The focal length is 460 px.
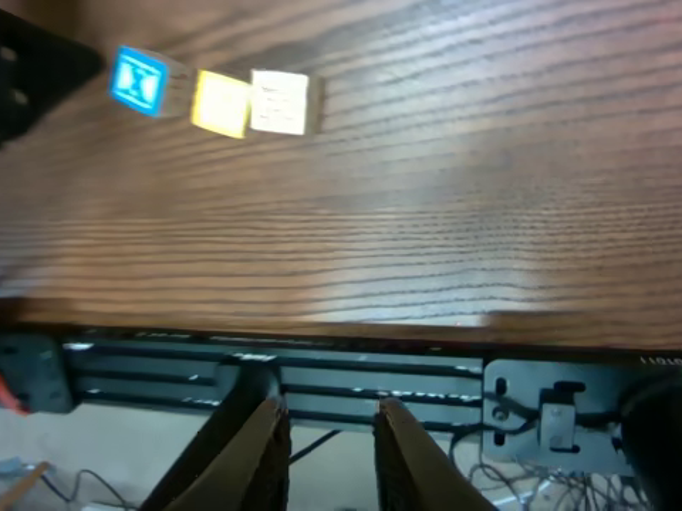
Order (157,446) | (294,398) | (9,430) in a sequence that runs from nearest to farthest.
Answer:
1. (294,398)
2. (157,446)
3. (9,430)

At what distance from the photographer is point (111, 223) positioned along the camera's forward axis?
1.065 ft

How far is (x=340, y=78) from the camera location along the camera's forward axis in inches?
10.21

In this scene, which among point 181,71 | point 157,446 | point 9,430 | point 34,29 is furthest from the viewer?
point 9,430

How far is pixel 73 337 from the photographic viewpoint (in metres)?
0.344

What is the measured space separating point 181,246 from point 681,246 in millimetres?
299

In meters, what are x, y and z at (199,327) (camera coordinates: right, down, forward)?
(-0.103, 0.052, 0.333)

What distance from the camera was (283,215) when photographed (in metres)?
0.292

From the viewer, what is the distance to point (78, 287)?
0.350m

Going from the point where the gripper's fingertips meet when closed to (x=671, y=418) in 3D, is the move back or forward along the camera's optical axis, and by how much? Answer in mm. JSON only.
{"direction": "forward", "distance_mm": 106}

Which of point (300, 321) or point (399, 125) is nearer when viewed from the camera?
point (399, 125)

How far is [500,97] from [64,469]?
2200 mm

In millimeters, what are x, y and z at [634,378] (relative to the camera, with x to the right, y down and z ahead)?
(145, 61, 231)

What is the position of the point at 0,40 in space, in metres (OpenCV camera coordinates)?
(-0.155, -0.098, 0.204)

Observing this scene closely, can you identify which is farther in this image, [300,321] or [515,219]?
[300,321]

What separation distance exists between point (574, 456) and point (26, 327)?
0.396 m

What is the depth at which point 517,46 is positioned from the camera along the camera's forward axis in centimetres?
23.5

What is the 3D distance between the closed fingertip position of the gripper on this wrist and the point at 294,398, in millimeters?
226

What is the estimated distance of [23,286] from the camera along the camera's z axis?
363 millimetres

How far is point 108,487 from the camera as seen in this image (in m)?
1.792

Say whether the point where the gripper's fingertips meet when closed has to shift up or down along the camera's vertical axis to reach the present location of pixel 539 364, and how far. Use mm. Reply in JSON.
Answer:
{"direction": "down", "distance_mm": 26}

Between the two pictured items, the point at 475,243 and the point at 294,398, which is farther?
the point at 294,398

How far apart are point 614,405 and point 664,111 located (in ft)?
0.480

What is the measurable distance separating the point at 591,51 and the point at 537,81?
2.7 centimetres

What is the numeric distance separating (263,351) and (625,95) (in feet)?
0.826

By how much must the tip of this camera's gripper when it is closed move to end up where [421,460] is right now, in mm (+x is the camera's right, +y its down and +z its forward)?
(14, -5, -28)

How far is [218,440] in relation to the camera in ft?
0.839
